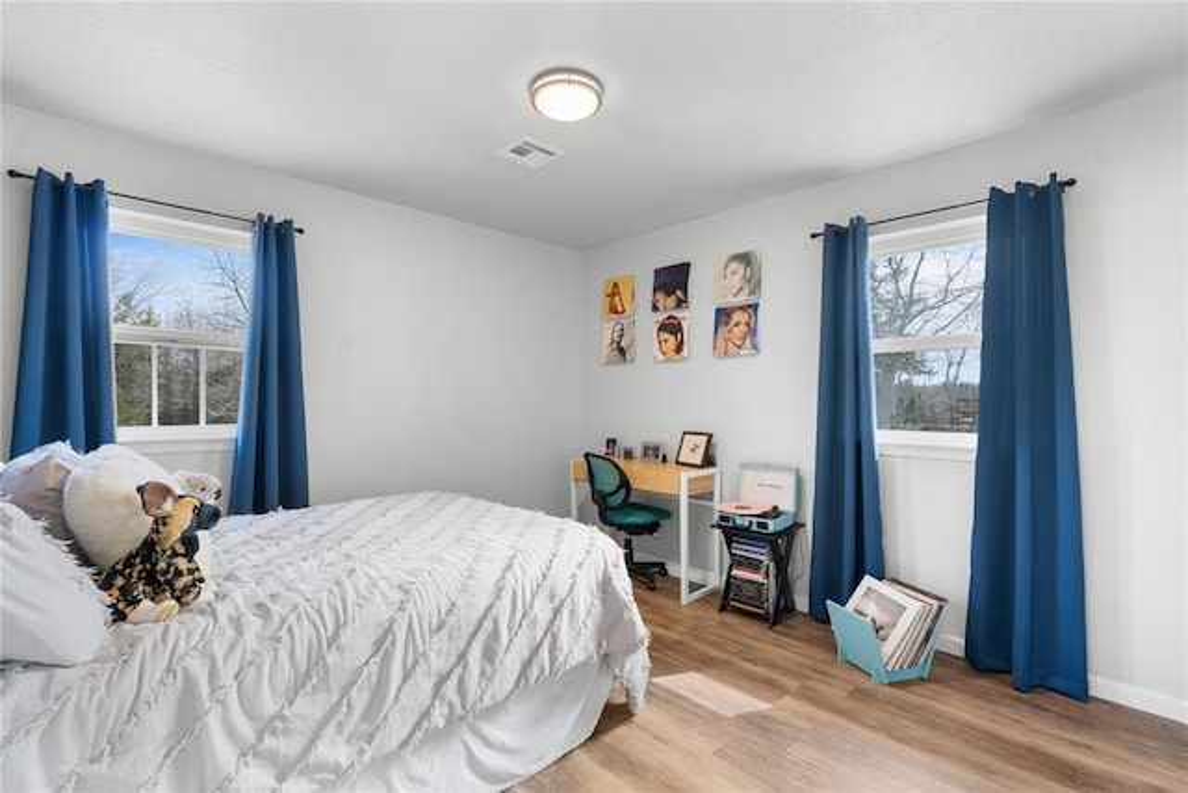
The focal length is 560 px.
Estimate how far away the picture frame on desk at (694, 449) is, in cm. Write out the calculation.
Endpoints: (677, 450), (710, 450)
True size: about 22.5 cm
Size in pixels = 710 - 677 = 33 px
Distance = focal length * true size / size in pixels = 560 * 22.5 / 33 = 381.8 cm
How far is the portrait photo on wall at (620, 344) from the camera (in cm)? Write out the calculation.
Endpoints: (618, 319), (618, 364)
True size: about 35.0 cm
Size in pixels = 364 - 319 = 45 px
Distance = focal length * true size / size in pixels = 560 * 35.0 / 45 = 435.6 cm
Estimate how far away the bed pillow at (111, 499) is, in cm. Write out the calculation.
Endpoints: (150, 458), (89, 561)
True size: about 29.4 cm
Size in pixels = sqrt((150 - 89)^2 + (561 - 458)^2) = 120 px
Distance = focal length * true size / size in pixels = 560 * 29.4 / 120 = 137.2 cm
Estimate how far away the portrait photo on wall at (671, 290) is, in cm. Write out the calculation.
Endpoints: (671, 264), (671, 311)
True size: about 33.2 cm
Size in pixels = 311 - 264 = 47 px
Distance = focal length * true size / size in pixels = 560 * 33.2 / 47 = 395.6 cm
